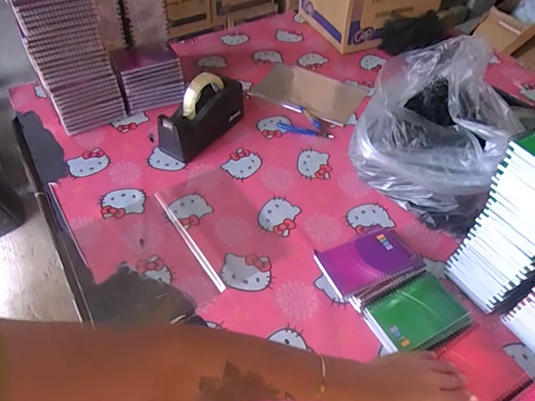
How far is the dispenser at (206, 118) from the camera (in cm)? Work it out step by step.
Edge pixels: (237, 80), (167, 154)
Real size ≈ 21.0 cm
Apparent size = √((237 − 167)² + (154 − 80)²) = 102 px
Focal length ≈ 410 px
Depth = focal length × real size / apparent size = 410 × 21.0 / 102 = 84.4 cm
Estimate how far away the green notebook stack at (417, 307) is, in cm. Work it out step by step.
Edge pixels: (379, 340), (453, 295)
Real size ≈ 12.9 cm
Apparent size = √((453 − 379)² + (340 − 295)²) = 87 px
Depth = focal length × real size / apparent size = 410 × 12.9 / 87 = 60.8 cm
